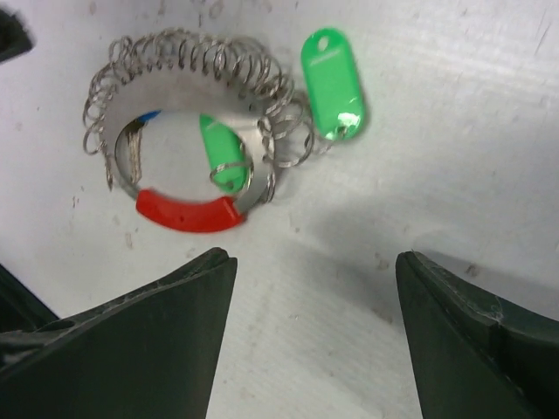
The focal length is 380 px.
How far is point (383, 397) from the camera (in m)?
0.177
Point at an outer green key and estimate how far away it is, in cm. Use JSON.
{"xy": [327, 60], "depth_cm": 16.0}
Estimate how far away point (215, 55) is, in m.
0.191
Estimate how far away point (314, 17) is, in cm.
16.3
